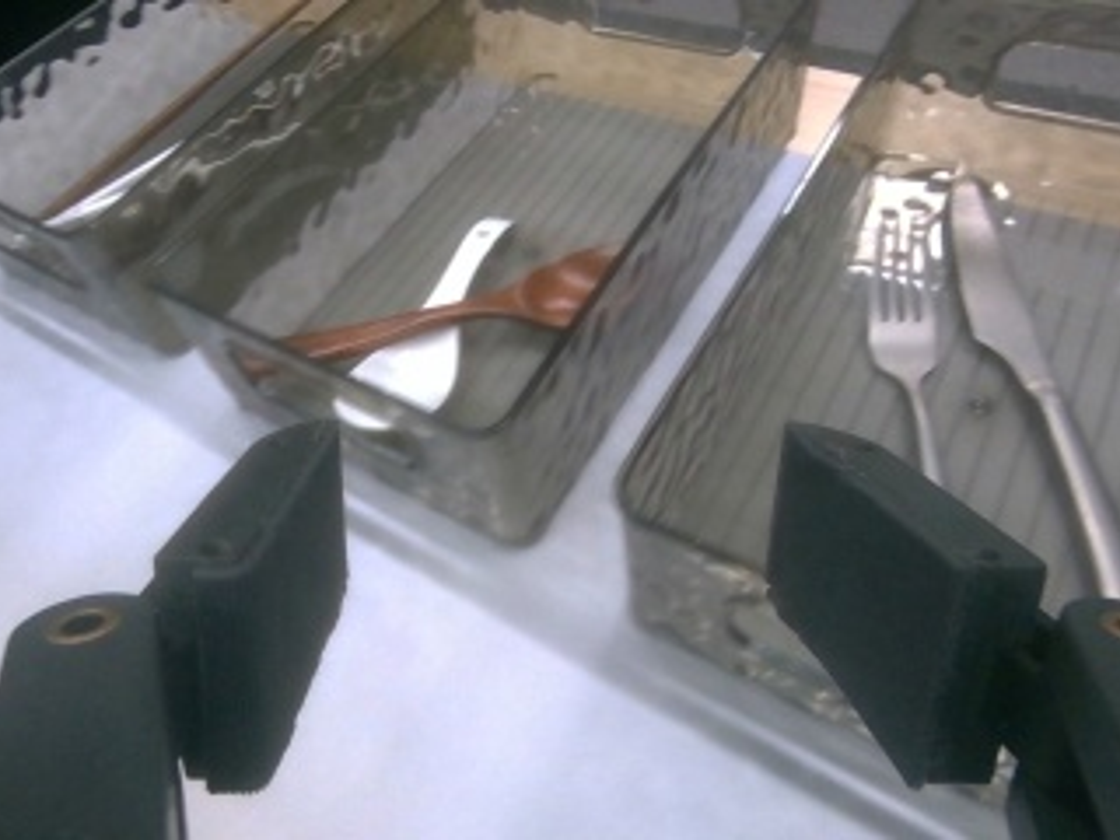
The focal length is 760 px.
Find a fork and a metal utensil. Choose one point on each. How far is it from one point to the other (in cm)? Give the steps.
Fork: pixel (901, 295), depth ≈ 30.1 cm
Metal utensil: pixel (411, 369), depth ≈ 30.0 cm
Gap in the image plane ≈ 19.7 cm
Depth gap = 30.1 - 30.0 = 0.1 cm
Straight-line distance = √(gap in the image plane² + depth gap²) = √(19.7² + 0.1²) = 19.7 cm
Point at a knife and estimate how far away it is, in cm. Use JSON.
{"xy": [999, 309], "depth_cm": 29.0}
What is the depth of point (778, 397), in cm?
28.3
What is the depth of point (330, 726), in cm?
24.5
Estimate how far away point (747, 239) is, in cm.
33.0
